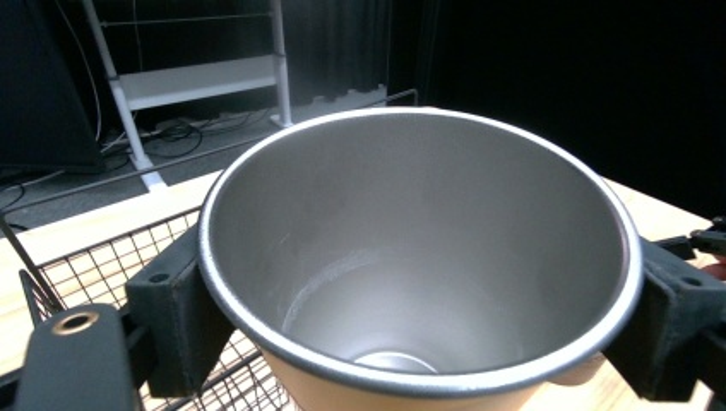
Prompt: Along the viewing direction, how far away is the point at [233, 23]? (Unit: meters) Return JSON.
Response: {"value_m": 1.821}

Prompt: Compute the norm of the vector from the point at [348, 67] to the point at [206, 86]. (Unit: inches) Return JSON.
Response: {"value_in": 41.8}

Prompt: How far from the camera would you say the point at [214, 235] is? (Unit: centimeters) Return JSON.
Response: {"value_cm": 7.0}

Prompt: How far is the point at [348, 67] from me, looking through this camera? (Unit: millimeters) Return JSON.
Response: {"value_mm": 2469}

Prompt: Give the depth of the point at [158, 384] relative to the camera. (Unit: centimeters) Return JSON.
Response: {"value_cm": 7.0}

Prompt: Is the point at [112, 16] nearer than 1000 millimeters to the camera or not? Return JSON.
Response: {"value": false}

